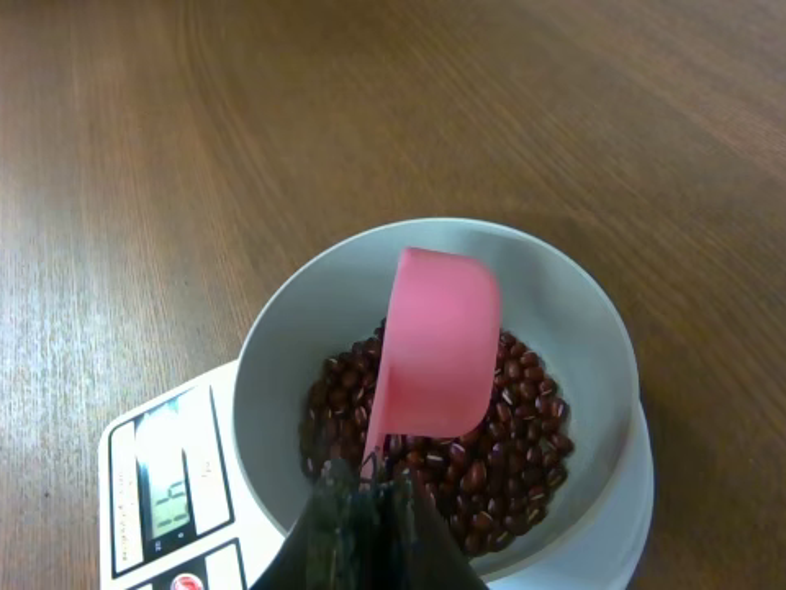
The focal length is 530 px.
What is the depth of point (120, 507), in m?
0.225
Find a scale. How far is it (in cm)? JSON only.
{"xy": [190, 535], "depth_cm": 20.9}
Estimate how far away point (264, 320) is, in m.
0.181
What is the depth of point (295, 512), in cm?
15.2
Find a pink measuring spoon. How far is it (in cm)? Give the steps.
Pixel: (444, 304)
Endpoints: (424, 435), (455, 256)
Size in pixels = √((455 - 424)² + (435 - 256)²) = 182 px
Actual size ≈ 4.2 cm
Depth = focal length × actual size / size in pixels = 530 × 4.2 / 182 = 12.2 cm
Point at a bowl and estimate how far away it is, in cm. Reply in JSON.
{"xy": [325, 310], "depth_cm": 19.8}
